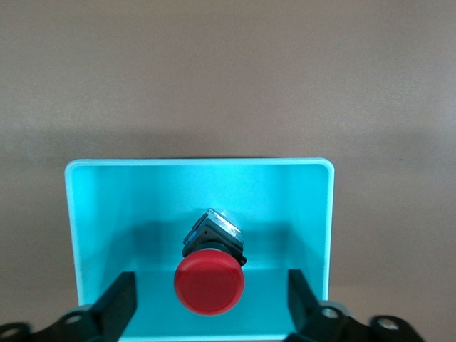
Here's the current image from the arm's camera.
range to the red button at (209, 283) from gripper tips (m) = 0.024
